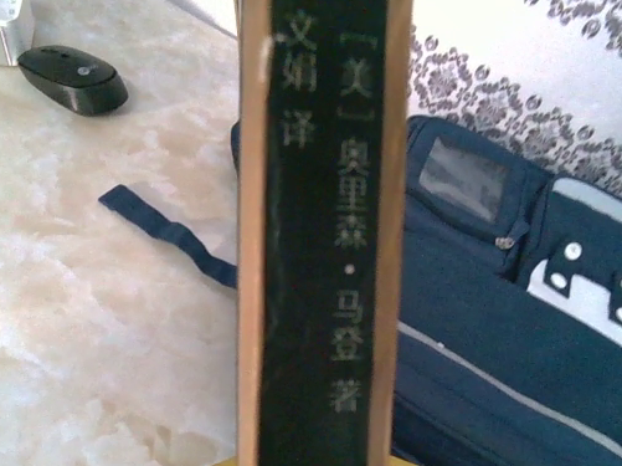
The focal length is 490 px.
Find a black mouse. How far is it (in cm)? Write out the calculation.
Location: (75, 78)
Endpoints: (23, 53), (122, 103)
Span in the image = √((122 − 23)² + (103 − 53)²) = 111 px
Physical span ≈ 9.4 cm
Depth = focal length × physical span ÷ span in the image = 490 × 9.4 ÷ 111 = 41.5 cm
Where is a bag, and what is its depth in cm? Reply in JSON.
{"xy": [546, 327], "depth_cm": 35.1}
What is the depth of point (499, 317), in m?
0.343
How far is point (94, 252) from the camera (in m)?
0.351
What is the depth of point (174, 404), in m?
0.306
